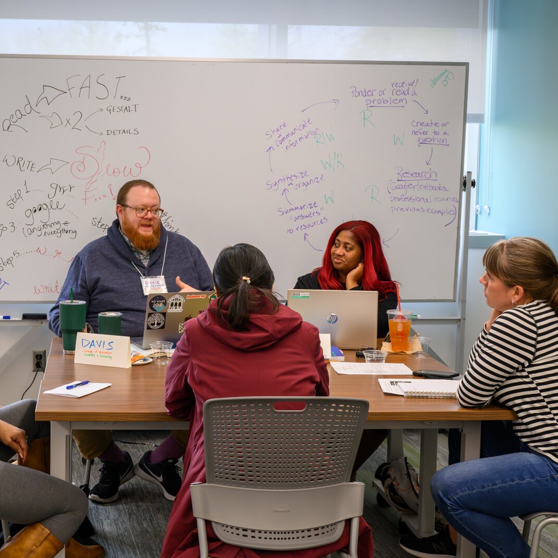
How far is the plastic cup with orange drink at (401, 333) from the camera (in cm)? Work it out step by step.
Edge pixels: (399, 309), (399, 351)
Actual span ≈ 16.2 cm
Apparent span = 351 - 309 = 42 px
Focal length ≈ 730 px
Depth = focal length * actual span / apparent span = 730 * 16.2 / 42 = 281.6 cm
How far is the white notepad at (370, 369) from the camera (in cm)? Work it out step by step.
Edge pixels: (332, 368), (410, 369)
Actual span ≈ 27.4 cm
Apparent span = sqrt((410 - 332)^2 + (369 - 368)^2) = 78 px
Depth = focal length * actual span / apparent span = 730 * 27.4 / 78 = 256.4 cm
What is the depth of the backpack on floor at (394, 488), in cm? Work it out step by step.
Edge pixels: (404, 456), (404, 511)
Actual span ≈ 21.4 cm
Apparent span = 511 - 456 = 55 px
Depth = focal length * actual span / apparent span = 730 * 21.4 / 55 = 284.0 cm
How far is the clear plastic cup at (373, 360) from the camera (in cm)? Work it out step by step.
Edge pixels: (375, 349), (375, 374)
Actual span ≈ 8.8 cm
Apparent span = 374 - 349 = 25 px
Depth = focal length * actual span / apparent span = 730 * 8.8 / 25 = 257.0 cm
